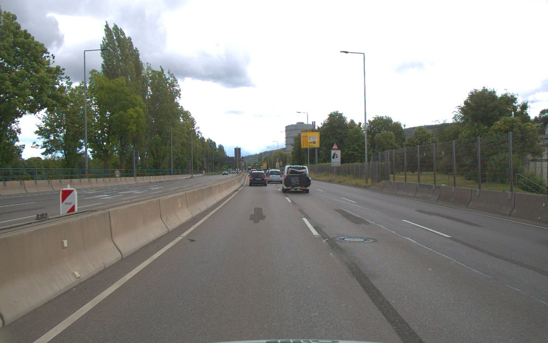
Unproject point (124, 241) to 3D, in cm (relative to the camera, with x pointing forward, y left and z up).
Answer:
(832, 278, -124)

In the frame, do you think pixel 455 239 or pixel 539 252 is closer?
pixel 539 252

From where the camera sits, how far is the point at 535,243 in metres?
10.3

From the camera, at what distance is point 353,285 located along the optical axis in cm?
635

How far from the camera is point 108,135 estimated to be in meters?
56.0

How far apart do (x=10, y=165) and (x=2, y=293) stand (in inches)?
1442

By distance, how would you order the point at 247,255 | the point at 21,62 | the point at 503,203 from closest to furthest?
1. the point at 247,255
2. the point at 503,203
3. the point at 21,62

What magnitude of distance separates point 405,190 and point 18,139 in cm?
3053

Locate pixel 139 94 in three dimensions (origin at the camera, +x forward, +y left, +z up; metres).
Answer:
(63.59, 19.14, 9.76)

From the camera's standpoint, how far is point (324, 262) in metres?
7.94

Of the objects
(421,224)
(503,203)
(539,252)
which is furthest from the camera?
(503,203)

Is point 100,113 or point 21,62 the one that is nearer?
point 21,62

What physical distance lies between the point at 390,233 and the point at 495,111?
90.2 ft

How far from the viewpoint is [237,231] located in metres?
11.7

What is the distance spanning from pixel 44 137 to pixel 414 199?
119 ft

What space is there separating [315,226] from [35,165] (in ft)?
117

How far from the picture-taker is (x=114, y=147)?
57.2 meters

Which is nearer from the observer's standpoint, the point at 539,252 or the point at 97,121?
the point at 539,252

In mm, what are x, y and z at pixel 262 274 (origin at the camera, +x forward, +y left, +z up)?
(6923, 236, -1518)

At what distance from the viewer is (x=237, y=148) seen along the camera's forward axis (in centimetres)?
5432

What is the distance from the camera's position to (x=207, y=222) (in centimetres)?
1384

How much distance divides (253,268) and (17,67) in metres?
31.3

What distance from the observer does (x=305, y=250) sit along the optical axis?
904 centimetres
